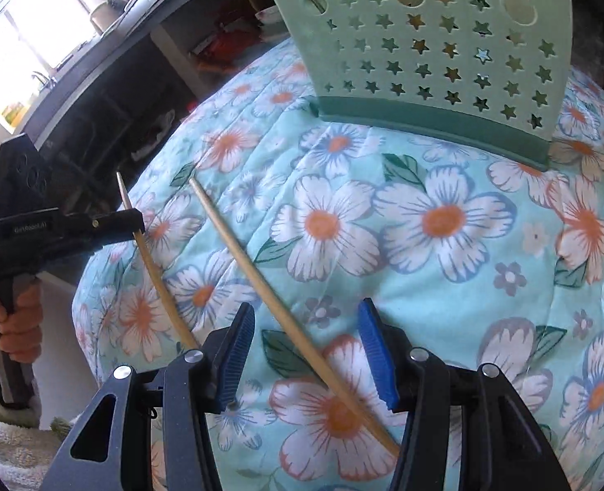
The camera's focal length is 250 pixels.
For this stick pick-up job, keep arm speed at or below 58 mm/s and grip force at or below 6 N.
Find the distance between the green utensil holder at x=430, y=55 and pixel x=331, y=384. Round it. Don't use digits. Eighteen centimetres
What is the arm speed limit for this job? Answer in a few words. 58 mm/s
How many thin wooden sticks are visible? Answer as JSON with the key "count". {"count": 2}
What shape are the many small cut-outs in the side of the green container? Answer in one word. Star
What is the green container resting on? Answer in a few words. A light blue flowered cloth
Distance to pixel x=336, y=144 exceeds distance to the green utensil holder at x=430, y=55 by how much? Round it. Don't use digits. Seven centimetres
